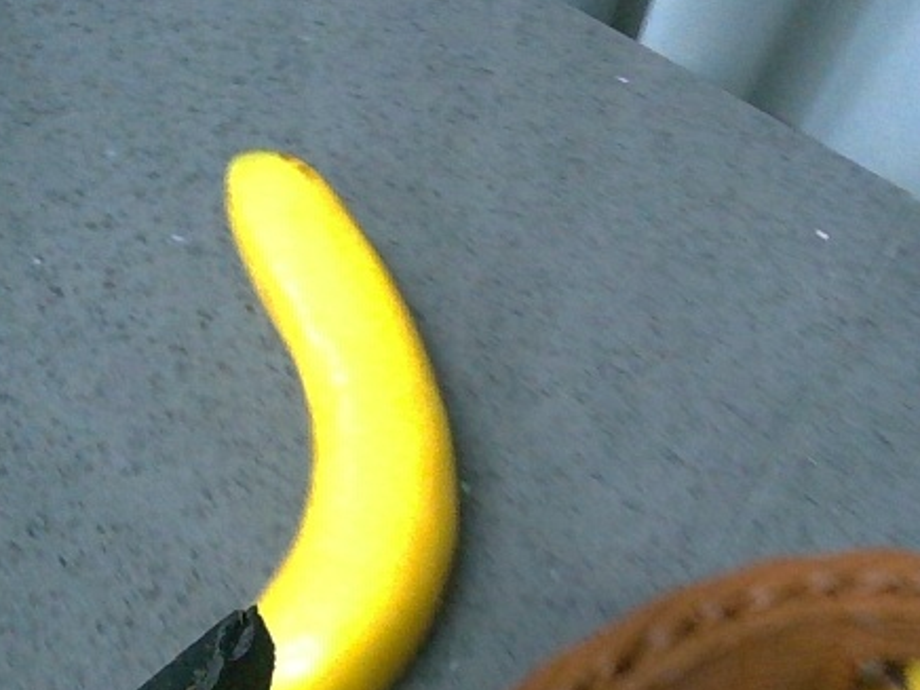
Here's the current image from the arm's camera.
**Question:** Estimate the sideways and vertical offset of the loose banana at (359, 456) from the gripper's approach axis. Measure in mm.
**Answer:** 48 millimeters to the left; 40 millimeters down.

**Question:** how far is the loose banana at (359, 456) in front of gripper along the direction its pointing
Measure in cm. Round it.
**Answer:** 11 centimeters.

